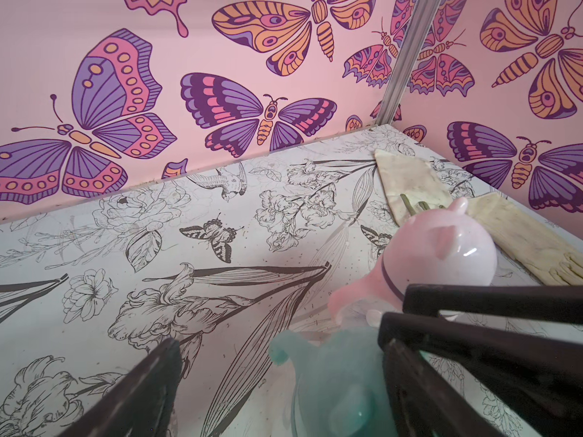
How much distance separates the camera from the capped pink plastic bottle located at (438, 250)? Roughly is fine. Reply in plain English.
=> About 16 cm from the camera.
Could you estimate how far the surface at (262, 168) is from the camera? Roughly is fine. Reply in plain English.
=> The surface at (262, 168) sits about 50 cm away.
What's the distance to the surface at (194, 405) from the camera position? Roughly is fine. Reply in plain English.
=> The camera is 23 cm from the surface at (194, 405).
Camera distance of the surface at (360, 82)? Roughly is fine. Reply in plain English.
=> About 62 cm.
